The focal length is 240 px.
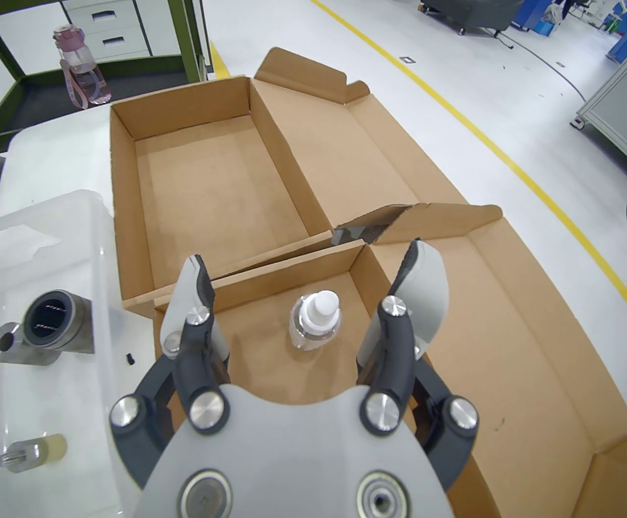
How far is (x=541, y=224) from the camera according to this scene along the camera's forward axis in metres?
1.158

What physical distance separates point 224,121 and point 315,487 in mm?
475

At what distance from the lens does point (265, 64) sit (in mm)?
359

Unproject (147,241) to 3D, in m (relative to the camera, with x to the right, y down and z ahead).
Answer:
(-0.206, -0.010, 0.299)

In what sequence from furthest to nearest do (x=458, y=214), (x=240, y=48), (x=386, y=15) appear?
(x=386, y=15) → (x=240, y=48) → (x=458, y=214)

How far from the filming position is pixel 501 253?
1.040 feet

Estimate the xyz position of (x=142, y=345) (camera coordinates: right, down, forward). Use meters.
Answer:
(-0.160, 0.093, 0.222)

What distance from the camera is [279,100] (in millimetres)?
357

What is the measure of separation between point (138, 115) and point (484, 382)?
55.4cm

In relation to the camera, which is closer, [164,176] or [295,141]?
[295,141]

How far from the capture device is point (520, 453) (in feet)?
0.584

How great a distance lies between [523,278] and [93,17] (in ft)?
7.079

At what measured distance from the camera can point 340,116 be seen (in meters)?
0.426

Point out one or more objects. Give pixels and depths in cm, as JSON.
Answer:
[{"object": "white cap", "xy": [313, 322], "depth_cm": 15.3}]

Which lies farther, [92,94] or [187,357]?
[92,94]

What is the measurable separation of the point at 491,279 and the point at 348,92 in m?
0.418

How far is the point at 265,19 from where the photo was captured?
2097 mm

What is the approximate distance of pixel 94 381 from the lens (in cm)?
22.9
